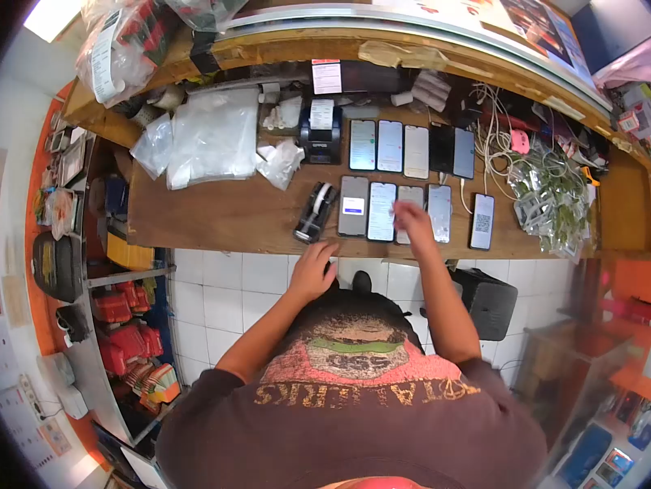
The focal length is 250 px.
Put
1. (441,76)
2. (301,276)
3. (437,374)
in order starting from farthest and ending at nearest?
(441,76) > (301,276) > (437,374)

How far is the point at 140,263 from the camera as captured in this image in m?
1.319

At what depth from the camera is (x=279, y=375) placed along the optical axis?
255 mm

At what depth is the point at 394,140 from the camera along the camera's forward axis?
660 mm

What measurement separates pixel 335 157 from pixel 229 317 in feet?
4.429

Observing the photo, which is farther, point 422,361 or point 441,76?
point 441,76

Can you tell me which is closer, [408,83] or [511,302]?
[408,83]

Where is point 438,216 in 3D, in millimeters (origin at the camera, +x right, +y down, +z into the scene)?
(315, -79, 649)

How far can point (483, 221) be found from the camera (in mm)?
644

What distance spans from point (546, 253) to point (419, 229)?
0.642 metres

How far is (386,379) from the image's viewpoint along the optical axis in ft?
0.791

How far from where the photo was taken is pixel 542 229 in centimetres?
64.2

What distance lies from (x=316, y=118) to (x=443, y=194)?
41.2 centimetres

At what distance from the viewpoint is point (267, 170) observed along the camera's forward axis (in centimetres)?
69.6

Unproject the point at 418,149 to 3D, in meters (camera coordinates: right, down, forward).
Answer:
(0.267, -0.275, 0.655)

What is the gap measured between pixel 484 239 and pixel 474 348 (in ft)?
1.310

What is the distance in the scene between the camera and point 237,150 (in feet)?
2.218

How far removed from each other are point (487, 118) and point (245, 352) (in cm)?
92.1

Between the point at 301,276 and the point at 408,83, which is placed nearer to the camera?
the point at 301,276

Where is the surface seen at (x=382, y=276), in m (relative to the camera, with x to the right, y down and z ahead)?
(0.338, 0.193, 1.469)

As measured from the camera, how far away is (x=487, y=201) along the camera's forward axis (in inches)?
25.28

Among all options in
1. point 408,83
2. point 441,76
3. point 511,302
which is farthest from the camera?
point 511,302

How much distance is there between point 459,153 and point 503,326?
843 millimetres
